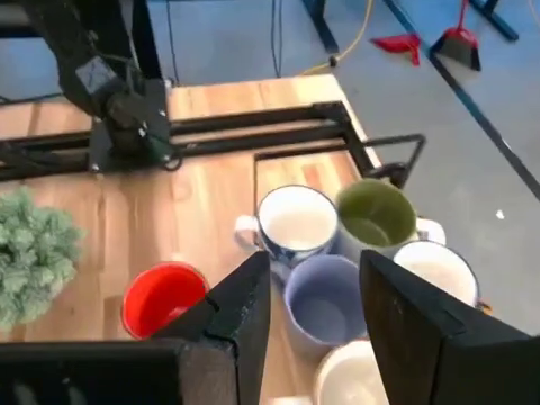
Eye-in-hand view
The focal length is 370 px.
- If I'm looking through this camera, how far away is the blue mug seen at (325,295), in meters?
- 0.389 meters
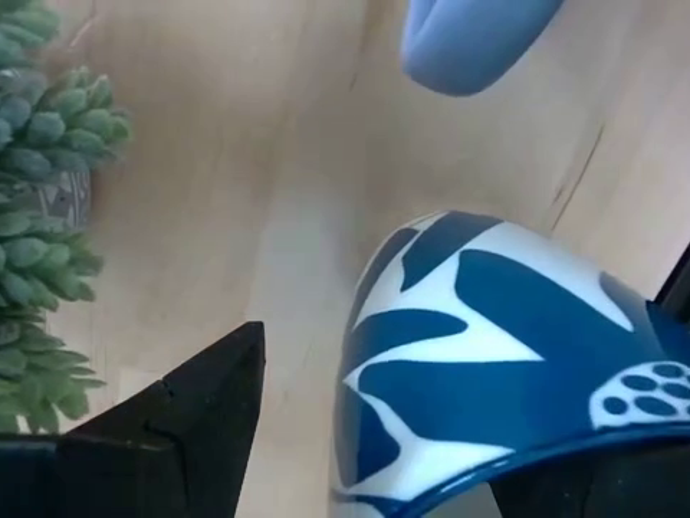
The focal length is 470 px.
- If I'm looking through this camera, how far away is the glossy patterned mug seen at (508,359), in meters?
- 0.072 meters
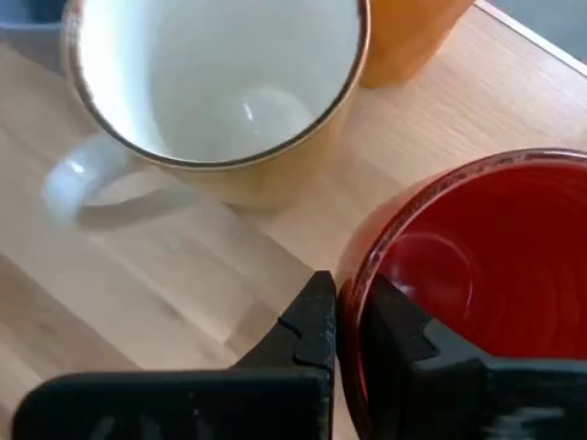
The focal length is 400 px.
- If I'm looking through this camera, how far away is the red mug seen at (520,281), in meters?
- 0.136 meters
